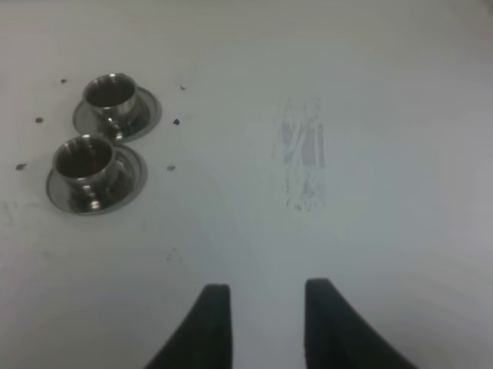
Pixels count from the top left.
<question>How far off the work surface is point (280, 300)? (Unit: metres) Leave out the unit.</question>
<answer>0.00</answer>
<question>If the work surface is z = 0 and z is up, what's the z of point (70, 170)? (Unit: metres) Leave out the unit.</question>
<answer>0.03</answer>
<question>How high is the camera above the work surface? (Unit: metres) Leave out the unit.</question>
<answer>0.36</answer>
